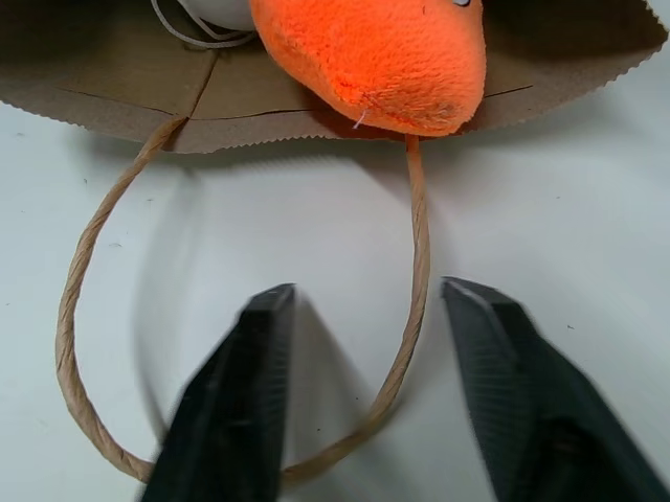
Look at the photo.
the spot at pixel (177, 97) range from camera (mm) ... 137
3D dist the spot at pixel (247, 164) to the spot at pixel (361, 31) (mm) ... 61
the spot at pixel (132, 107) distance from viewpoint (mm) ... 133
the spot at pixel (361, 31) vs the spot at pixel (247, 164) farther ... spot at pixel (247, 164)
